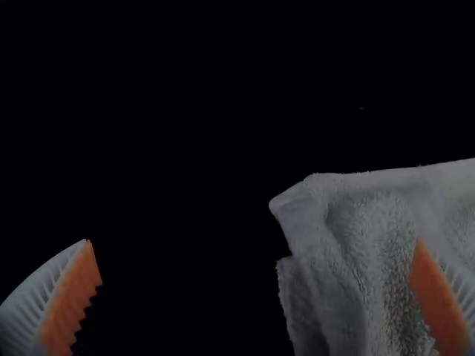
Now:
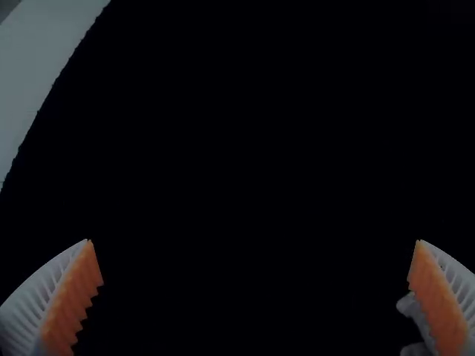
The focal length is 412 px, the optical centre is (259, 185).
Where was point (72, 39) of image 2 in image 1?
out of view
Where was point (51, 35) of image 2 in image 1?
out of view
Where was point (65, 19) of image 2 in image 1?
out of view
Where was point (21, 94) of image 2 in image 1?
out of view
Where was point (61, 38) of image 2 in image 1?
out of view
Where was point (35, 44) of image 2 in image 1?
out of view
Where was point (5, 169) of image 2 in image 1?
out of view
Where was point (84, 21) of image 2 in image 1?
out of view
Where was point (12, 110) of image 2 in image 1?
out of view
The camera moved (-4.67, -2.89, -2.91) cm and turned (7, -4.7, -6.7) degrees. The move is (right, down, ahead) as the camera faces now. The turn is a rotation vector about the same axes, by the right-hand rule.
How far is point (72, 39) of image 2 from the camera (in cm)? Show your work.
Same point in image 1: out of view, so can't triangulate
Depth by eye ≈ 39.8 cm
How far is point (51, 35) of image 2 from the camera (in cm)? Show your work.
Same point in image 1: out of view, so can't triangulate
Depth by eye ≈ 40.6 cm
